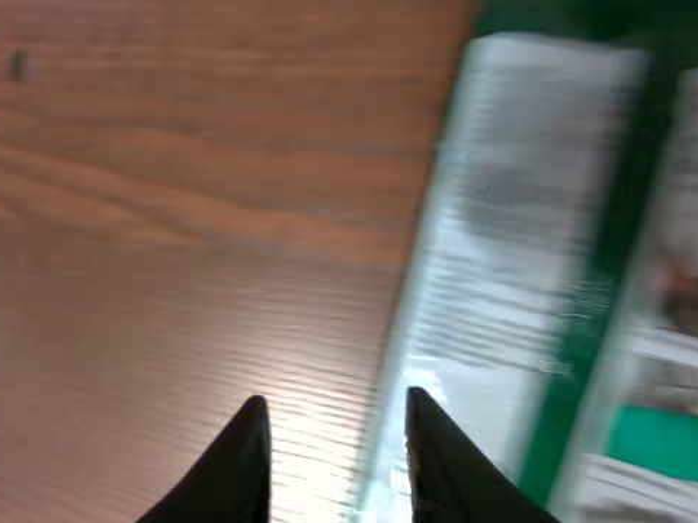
distant one of the spot at 518,169, the spot at 41,346:
the spot at 41,346
estimated depth of the spot at 128,199:
8.7in
the spot at 5,180 depth:
9.3in
the spot at 601,324 camera depth:
6.9in
measured distance the spot at 601,324 to the spot at 5,180:
11.3in
